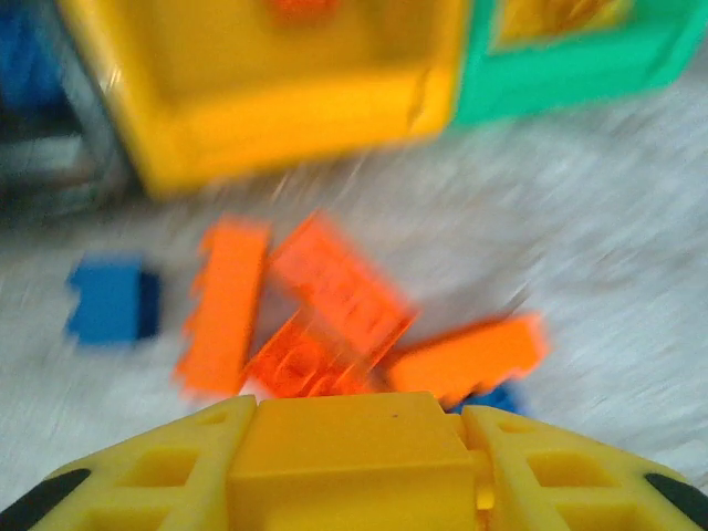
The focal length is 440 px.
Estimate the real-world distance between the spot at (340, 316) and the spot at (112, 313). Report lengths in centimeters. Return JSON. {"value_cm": 8.5}
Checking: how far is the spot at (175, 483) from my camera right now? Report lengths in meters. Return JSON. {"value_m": 0.064}
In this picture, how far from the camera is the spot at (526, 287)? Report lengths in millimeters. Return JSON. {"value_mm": 214}
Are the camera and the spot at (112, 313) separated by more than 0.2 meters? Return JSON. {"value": false}
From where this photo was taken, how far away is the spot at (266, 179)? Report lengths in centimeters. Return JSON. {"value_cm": 19.6}
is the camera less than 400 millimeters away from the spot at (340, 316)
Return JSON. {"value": true}
